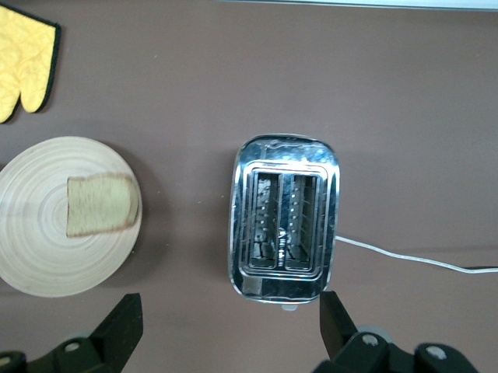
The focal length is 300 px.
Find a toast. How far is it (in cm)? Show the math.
Position in the image: (99, 205)
Opposite edges: (67, 208), (138, 198)
Size in pixels = √((138 − 67)² + (208 − 198)²) = 72 px
Real size ≈ 14.6 cm
Depth = focal length × real size ÷ size in pixels = 300 × 14.6 ÷ 72 = 60.8 cm
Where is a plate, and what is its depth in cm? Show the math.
Position in the image: (47, 257)
Opposite edges: (71, 137), (71, 294)
Size in pixels = 294 − 137 = 157 px
Real size ≈ 30.9 cm
Depth = focal length × real size ÷ size in pixels = 300 × 30.9 ÷ 157 = 59.0 cm
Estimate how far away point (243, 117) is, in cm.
60.5
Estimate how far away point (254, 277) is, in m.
0.436
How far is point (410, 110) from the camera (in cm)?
60.4
